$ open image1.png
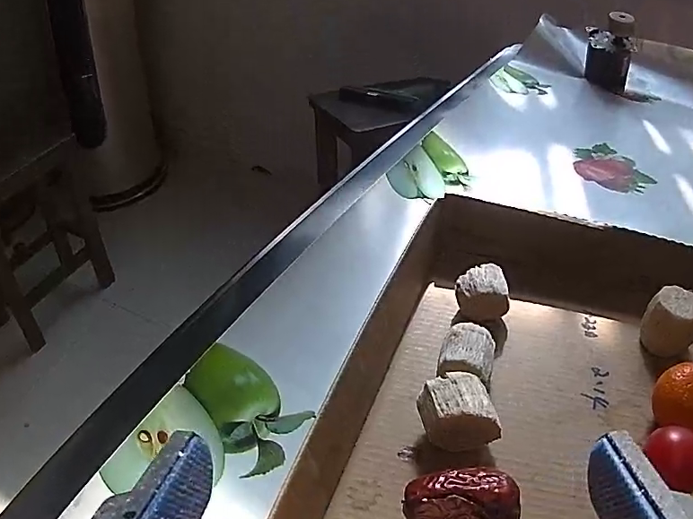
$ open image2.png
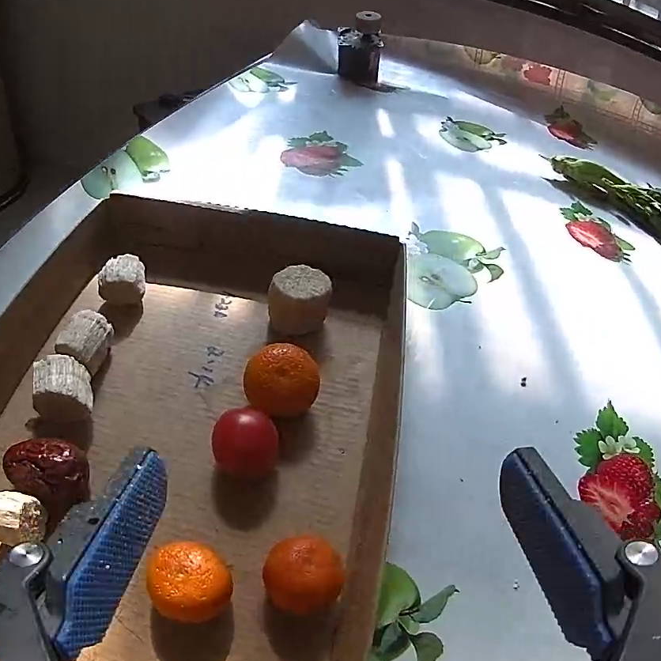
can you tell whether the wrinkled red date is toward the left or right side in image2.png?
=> left
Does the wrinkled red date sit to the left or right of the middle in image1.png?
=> right
